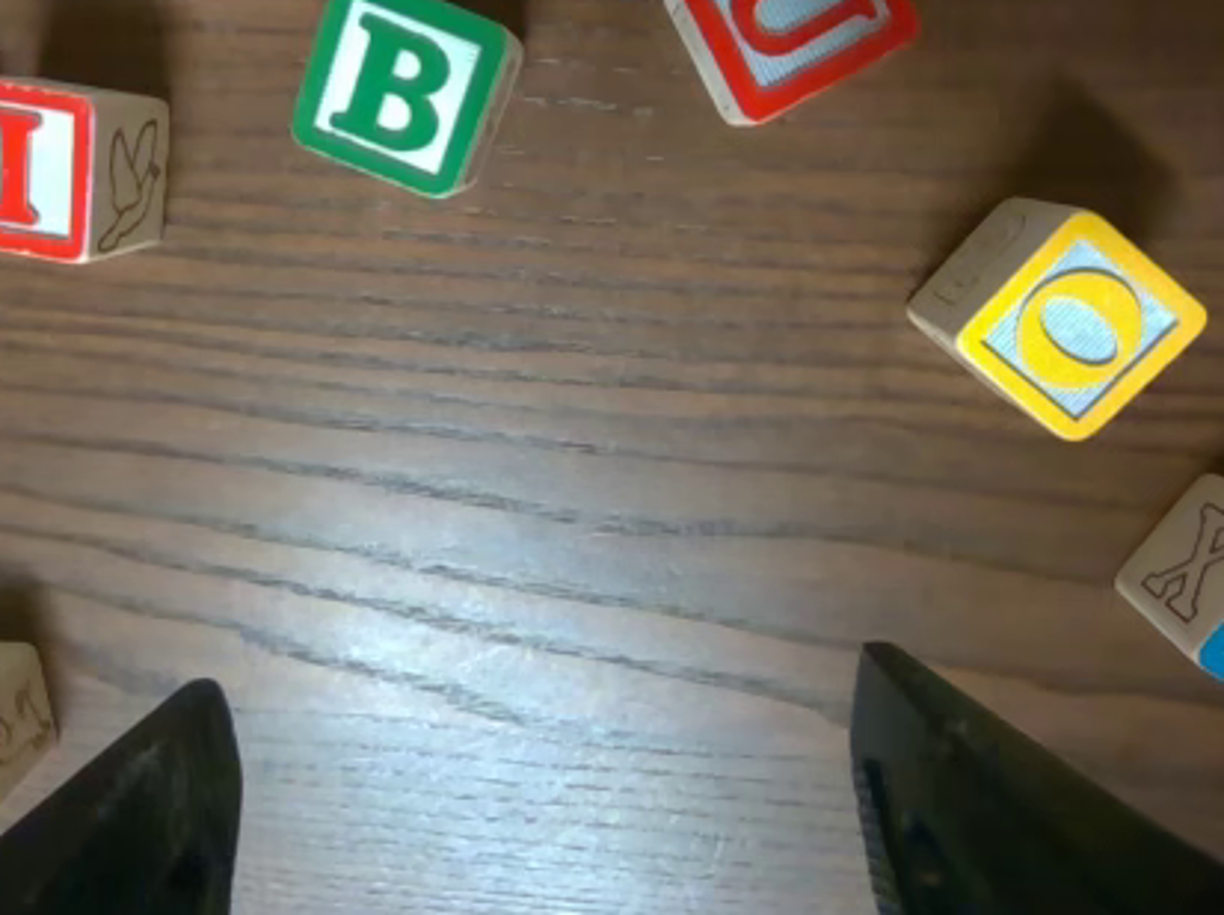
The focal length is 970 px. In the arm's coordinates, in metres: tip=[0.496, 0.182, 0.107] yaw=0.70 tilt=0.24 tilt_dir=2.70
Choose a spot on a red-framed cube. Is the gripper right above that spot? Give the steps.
Red-framed cube: at (54, 146)
Going straight down, the gripper lands at: (570, 444)
Gap right in the picture ≈ -0.090 m
Gap up in the picture ≈ 0.060 m
Picture right, in the arm's axes = (cos(yaw), sin(yaw)) = (cos(0.70), sin(0.70)) = (0.765, 0.644)
Picture up, in the arm's axes = (-sin(yaw), cos(yaw)) = (-0.644, 0.765)
Move = gap right · picture right + gap up · picture up = -0.090 · (0.765, 0.644) + 0.060 · (-0.644, 0.765) = (-0.107, -0.012) m
Goal = tip + move = (0.496, 0.182) + (-0.107, -0.012) = (0.389, 0.170) m
Distance to move = √((-0.107)² + (-0.012)²) = 0.108 m
Lined up (within 0.02 m)? 0.108 ≥ 0.02, so no
